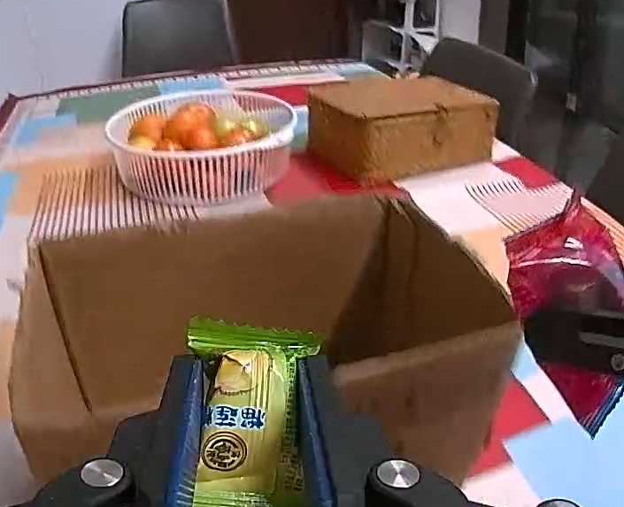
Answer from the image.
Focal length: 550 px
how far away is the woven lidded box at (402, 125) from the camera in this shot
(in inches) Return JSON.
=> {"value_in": 26.8}
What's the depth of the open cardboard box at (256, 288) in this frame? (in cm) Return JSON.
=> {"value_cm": 35.5}
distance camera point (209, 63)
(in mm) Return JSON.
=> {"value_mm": 1700}
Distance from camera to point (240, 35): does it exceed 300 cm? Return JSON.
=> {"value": false}
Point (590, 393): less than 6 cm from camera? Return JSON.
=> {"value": false}
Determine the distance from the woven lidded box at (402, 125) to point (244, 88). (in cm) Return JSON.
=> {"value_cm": 51.9}
